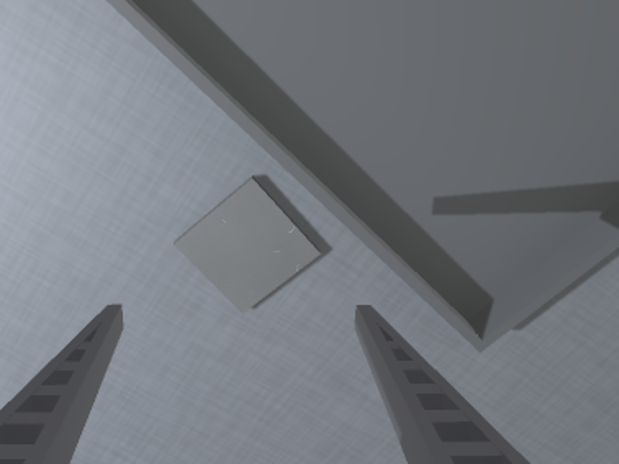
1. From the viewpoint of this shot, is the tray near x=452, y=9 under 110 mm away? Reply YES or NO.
NO
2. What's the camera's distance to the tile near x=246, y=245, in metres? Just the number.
0.199
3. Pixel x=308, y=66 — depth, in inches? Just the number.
6.9
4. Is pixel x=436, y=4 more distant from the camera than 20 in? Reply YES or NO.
NO
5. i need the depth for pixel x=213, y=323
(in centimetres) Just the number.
21.7
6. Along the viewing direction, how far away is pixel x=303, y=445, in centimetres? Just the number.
25.2
